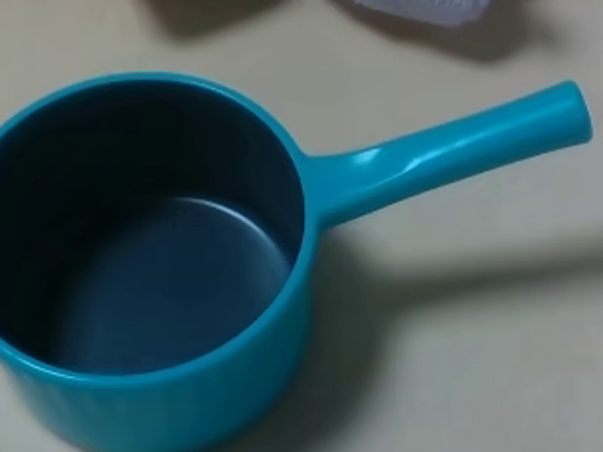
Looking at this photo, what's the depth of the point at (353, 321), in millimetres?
397
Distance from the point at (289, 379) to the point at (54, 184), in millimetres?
96
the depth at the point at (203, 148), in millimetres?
388
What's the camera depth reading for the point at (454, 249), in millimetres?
414
